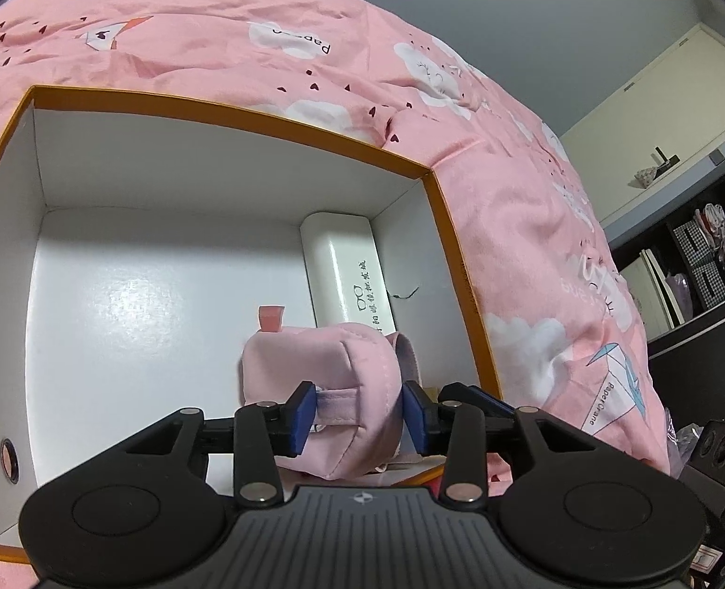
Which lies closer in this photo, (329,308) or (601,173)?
(329,308)

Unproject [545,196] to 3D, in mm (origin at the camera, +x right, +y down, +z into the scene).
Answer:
(248, -135, 418)

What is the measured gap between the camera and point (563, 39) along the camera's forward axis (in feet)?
4.823

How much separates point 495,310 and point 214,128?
10.69 inches

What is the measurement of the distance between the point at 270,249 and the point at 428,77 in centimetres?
59.4

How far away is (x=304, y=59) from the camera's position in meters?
0.459

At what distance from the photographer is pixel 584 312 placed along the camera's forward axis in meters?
0.317

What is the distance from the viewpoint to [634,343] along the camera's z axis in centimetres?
49.8

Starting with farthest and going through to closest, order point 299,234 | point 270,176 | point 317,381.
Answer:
1. point 299,234
2. point 270,176
3. point 317,381

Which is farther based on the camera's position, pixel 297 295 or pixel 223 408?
pixel 297 295

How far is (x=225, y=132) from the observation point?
184 millimetres

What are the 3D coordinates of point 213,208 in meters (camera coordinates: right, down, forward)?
(-0.118, -0.069, 0.254)

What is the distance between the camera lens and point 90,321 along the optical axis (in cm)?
18.0

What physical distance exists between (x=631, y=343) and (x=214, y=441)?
0.670m

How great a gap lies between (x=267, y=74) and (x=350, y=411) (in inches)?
13.68

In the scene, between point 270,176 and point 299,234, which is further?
point 299,234

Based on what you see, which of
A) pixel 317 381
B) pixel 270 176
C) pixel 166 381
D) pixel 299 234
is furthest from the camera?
pixel 299 234

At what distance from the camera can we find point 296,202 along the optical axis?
0.905ft

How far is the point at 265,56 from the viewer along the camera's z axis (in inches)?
16.16

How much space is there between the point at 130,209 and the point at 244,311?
0.401 ft

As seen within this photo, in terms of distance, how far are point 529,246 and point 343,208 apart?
0.624 ft

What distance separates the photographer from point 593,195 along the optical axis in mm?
1872

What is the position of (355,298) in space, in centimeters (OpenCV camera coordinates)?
(-0.6, 0.4, 28.4)
